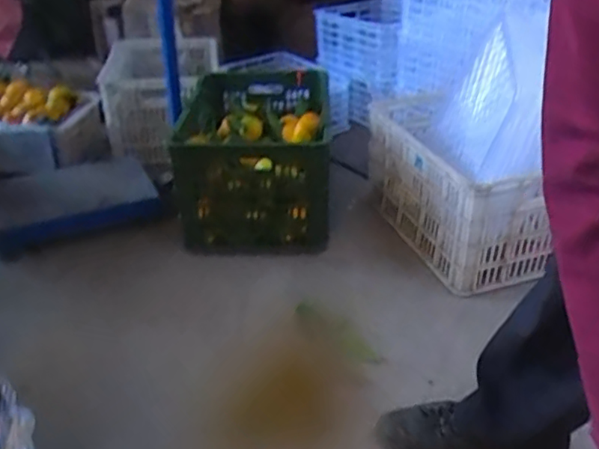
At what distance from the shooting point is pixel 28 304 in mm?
1182

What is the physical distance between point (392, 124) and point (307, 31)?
83.9 centimetres

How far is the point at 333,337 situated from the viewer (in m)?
1.15

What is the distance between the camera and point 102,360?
1.11m

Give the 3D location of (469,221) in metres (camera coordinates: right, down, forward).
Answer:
(0.322, -0.005, 1.144)

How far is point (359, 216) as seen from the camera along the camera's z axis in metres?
1.53

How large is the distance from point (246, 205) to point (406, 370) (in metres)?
0.48

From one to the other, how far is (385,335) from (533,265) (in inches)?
13.69

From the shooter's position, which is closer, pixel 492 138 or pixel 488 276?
pixel 492 138

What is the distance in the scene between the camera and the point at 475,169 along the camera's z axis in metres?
1.10

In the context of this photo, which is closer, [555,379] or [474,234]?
[555,379]

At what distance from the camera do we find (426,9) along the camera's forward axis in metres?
1.52

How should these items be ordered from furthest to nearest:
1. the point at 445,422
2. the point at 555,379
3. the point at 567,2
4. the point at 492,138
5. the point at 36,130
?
1. the point at 36,130
2. the point at 492,138
3. the point at 445,422
4. the point at 555,379
5. the point at 567,2

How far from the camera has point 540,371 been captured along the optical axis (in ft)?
2.56

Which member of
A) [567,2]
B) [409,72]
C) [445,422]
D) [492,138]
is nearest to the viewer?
[567,2]

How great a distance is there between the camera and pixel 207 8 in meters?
1.67

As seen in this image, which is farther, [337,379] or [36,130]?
[36,130]

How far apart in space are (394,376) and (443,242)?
1.021 ft

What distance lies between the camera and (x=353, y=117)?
185.1cm

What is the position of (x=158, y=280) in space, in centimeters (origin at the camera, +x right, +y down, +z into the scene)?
(-28.8, 11.4, 123.0)

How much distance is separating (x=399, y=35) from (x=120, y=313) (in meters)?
0.99

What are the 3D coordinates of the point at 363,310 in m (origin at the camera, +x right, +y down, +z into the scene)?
(0.128, 0.173, 1.201)

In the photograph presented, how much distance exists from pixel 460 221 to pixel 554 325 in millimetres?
419
